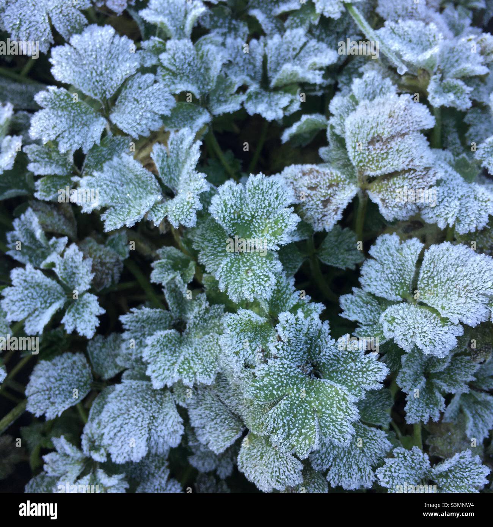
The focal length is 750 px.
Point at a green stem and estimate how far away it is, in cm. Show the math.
Pixel: (375, 38)
Edges: (345, 3), (405, 72)
Size in the image = √((405 − 345)² + (72 − 3)²) = 91 px
Real size ≈ 4.0 cm
Depth = focal length × real size ÷ size in the image = 750 × 4.0 ÷ 91 = 33.0 cm
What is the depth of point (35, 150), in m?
0.324
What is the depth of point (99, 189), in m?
0.302
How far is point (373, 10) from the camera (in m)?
0.354
